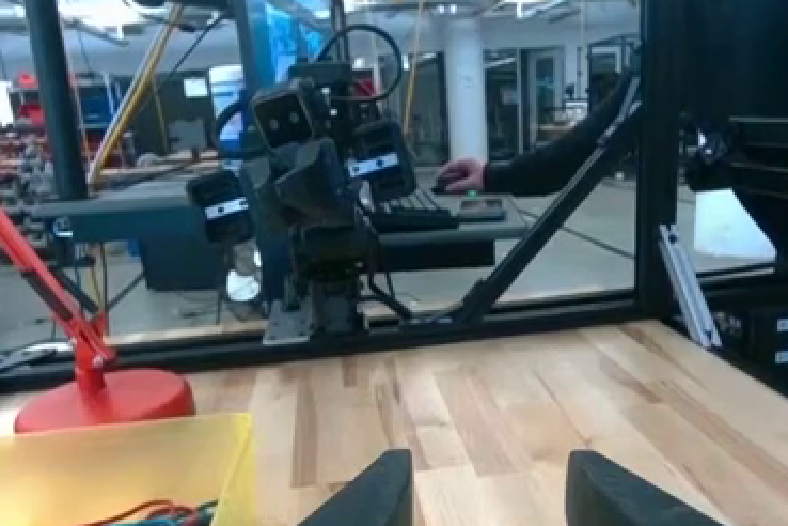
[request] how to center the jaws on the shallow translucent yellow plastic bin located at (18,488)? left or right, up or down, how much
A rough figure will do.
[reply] Left by 9 inches and down by 6 inches
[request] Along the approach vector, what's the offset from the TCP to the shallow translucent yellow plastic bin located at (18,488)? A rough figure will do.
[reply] 9 inches
